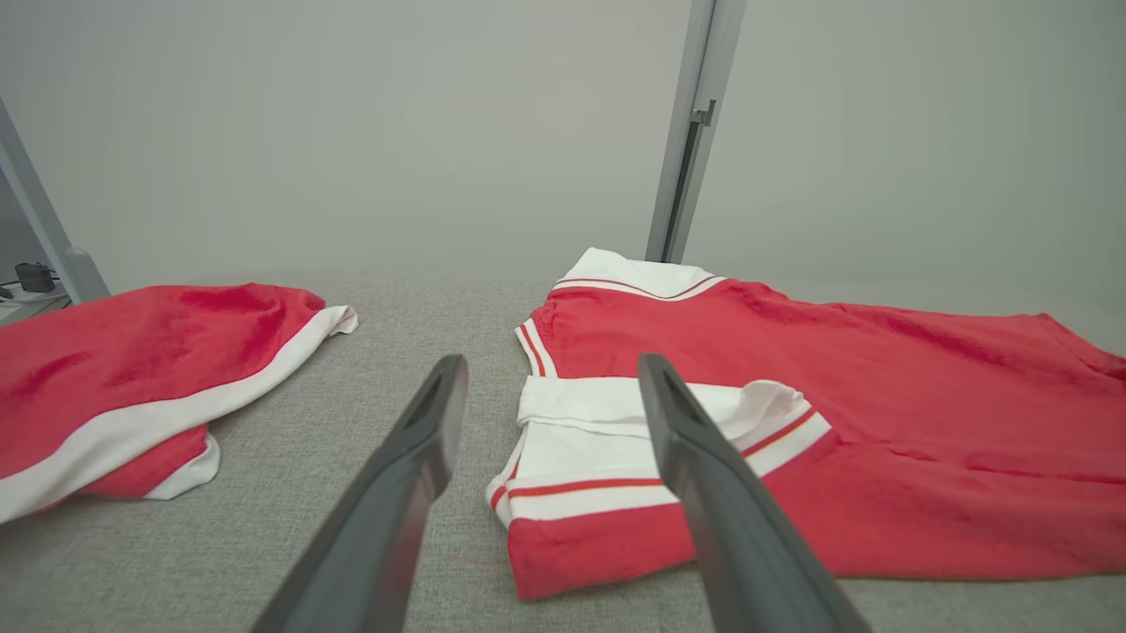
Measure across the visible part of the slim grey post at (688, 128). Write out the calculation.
Real span: about 6.5 cm
Opposite edges: (670, 124), (713, 134)
Span in pixels = sqrt((713 - 670)^2 + (134 - 124)^2) = 44 px
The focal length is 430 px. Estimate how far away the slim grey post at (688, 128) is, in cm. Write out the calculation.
Distance from the camera = focal length * real span / span in pixels = 430 * 6.5 / 44 = 63.5 cm
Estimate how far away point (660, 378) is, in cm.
9.7
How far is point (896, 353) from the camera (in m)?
0.310
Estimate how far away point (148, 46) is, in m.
0.537
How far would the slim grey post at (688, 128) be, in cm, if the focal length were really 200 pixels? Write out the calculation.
Distance from the camera = focal length * real span / span in pixels = 200 * 6.5 / 44 = 29.5 cm
